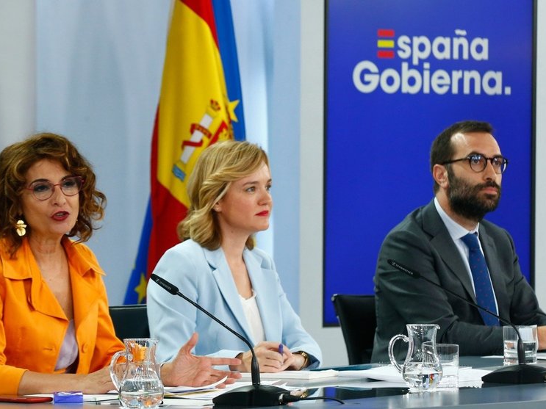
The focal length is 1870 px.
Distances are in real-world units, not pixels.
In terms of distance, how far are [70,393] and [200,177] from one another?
2.55 meters

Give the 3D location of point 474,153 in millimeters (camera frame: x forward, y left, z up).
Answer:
(7576, -815, 205)

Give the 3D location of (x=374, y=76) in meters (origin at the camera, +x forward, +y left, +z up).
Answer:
(10.01, -0.54, 0.68)

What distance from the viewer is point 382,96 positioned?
10.0m

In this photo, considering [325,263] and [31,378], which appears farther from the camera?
[325,263]

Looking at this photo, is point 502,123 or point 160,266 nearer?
point 160,266

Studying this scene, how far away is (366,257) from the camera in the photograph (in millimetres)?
9952

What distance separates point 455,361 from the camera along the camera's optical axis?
4565 millimetres

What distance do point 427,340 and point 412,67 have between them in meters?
5.68

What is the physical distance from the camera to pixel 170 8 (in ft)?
28.4

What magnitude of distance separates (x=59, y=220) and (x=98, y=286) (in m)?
0.35

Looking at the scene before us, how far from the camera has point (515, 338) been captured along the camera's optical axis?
5.81 meters

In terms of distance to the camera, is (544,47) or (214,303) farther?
(544,47)

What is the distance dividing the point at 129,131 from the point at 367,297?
2.34m

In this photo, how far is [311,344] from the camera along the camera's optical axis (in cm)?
666

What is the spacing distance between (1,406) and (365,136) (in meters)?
5.99

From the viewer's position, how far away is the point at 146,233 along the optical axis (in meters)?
8.81

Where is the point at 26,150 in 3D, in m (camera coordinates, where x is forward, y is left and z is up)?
(5.83, 0.77, 0.17)

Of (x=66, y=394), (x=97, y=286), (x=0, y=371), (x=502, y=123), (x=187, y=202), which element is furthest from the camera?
(x=502, y=123)

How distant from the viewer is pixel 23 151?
5.82 meters

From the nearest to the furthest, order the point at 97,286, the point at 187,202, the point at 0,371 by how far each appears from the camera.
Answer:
the point at 0,371
the point at 97,286
the point at 187,202

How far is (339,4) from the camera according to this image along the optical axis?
987 cm

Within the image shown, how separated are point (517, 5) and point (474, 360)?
4.70 metres
